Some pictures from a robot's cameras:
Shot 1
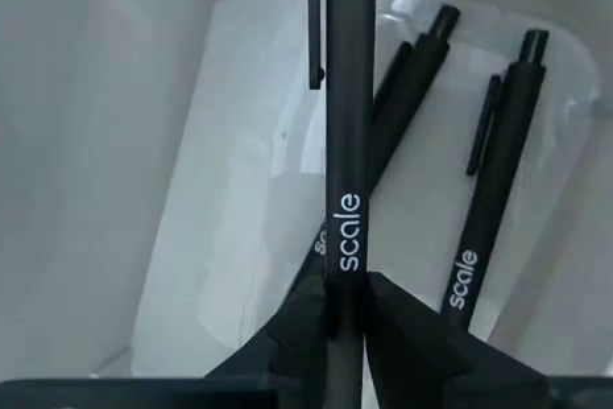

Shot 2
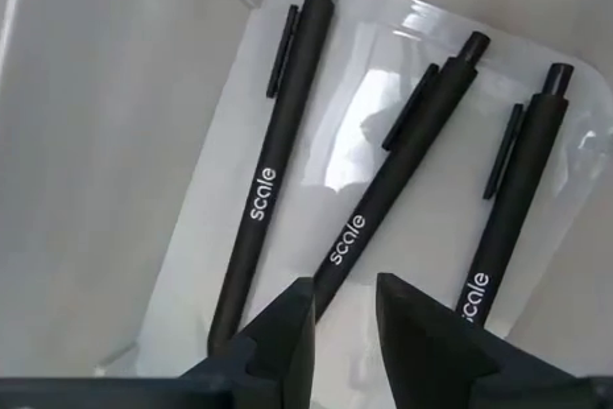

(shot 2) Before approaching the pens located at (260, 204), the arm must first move 2.5 cm left and 0.9 cm up.
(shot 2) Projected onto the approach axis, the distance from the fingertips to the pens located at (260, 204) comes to 4.7 cm.
